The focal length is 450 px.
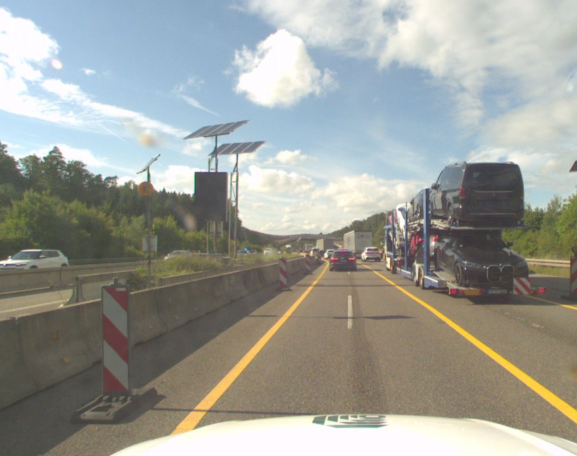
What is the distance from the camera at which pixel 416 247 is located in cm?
1971

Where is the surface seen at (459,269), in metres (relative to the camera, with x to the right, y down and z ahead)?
(4.67, 1.09, 11.52)

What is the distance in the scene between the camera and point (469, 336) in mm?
7129

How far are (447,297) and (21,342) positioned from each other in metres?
10.5

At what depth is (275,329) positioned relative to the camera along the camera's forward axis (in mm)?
8494

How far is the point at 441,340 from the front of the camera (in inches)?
271

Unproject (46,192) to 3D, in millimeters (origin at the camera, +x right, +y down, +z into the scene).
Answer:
(-22294, -3153, 45537)

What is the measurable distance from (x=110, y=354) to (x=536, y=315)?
328 inches

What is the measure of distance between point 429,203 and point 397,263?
10483mm

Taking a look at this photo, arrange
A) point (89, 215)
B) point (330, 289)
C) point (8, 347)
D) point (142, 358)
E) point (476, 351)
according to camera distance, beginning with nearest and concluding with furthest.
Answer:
point (142, 358) → point (8, 347) → point (476, 351) → point (330, 289) → point (89, 215)

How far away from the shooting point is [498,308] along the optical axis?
10.2 m

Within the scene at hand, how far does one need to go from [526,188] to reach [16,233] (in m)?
42.6

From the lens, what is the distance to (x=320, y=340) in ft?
24.1

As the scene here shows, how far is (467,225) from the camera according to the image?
475 inches

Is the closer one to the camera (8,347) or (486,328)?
(8,347)

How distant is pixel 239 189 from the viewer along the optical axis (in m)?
23.7

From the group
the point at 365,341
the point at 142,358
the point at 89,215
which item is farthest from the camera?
the point at 89,215

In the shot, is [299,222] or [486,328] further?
[299,222]

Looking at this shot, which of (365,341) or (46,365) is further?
(365,341)

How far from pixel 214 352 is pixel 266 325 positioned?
2353 mm

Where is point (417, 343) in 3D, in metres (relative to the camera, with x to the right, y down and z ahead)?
(2.04, 1.78, 6.72)

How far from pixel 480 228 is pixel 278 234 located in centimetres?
761

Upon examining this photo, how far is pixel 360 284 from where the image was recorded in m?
18.3
